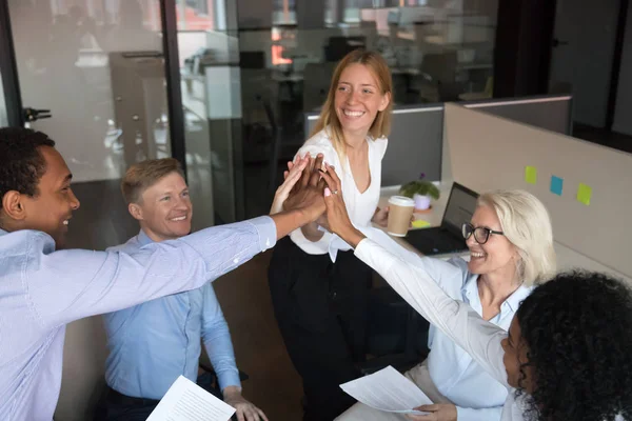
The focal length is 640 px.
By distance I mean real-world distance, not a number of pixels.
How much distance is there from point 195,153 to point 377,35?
1664mm

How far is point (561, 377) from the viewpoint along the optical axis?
1114 millimetres

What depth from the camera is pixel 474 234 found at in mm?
1863

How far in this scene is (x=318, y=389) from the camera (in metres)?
2.42

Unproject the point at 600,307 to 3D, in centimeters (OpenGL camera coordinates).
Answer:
(50, -17, -112)

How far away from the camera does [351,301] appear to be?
7.82 ft

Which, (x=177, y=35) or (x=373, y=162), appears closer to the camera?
(x=373, y=162)

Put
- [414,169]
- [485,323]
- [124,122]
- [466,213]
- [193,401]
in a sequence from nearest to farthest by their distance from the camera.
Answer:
[485,323] → [193,401] → [466,213] → [414,169] → [124,122]

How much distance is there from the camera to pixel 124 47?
4191 millimetres

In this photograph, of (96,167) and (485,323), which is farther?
(96,167)

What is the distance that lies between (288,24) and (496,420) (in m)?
3.42

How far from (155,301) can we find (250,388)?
1.27 meters

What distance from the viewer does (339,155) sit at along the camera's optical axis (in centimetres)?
226

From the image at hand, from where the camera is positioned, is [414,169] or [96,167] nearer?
[414,169]

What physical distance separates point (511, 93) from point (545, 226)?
3.96 metres

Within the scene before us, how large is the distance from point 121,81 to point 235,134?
2.78 feet

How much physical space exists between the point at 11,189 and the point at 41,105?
122 inches

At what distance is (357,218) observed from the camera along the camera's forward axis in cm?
237

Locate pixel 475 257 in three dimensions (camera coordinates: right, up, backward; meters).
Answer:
(0.47, -0.14, -1.87)

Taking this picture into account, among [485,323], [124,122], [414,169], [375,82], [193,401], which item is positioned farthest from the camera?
[124,122]

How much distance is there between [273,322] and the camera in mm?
3697

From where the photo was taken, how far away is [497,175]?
325cm

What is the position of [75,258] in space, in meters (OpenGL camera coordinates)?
(-0.47, -0.09, -1.23)
